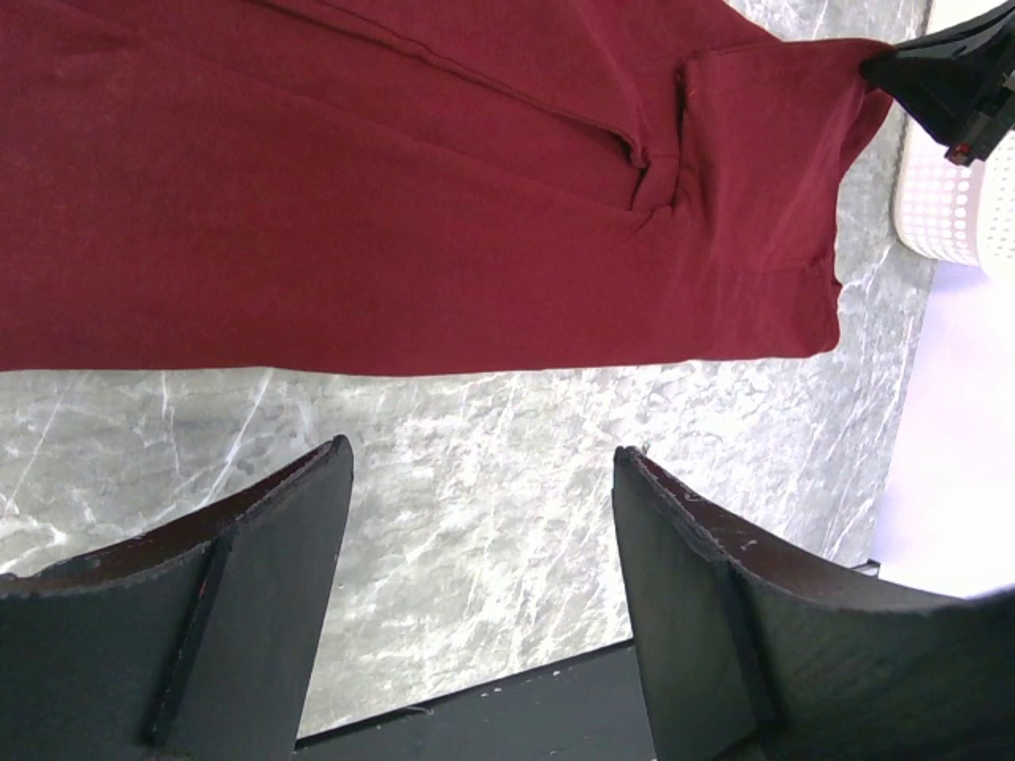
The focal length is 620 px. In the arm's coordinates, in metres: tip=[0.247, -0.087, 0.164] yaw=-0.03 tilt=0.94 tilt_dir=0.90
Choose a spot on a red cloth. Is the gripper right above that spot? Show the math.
Red cloth: pixel (337, 186)
Going straight down, the gripper lands at: (266, 373)
Error right in the picture ~ 0.032 m
Error up in the picture ~ 0.080 m
Picture right, in the arm's axes = (cos(yaw), sin(yaw)) = (cos(-0.03), sin(-0.03)) = (1.000, -0.030)
Picture up, in the arm's axes = (-sin(yaw), cos(yaw)) = (0.030, 1.000)
Move = error right * picture right + error up * picture up = 0.032 * (1.000, -0.030) + 0.080 * (0.030, 1.000) = (0.034, 0.079) m
New position = tip + move = (0.247, -0.087) + (0.034, 0.079) = (0.281, -0.008) m
Distance to move = sqrt(0.034**2 + 0.079**2) = 0.086 m
Lined up (within 0.02 m)? 0.086 >= 0.02, so no
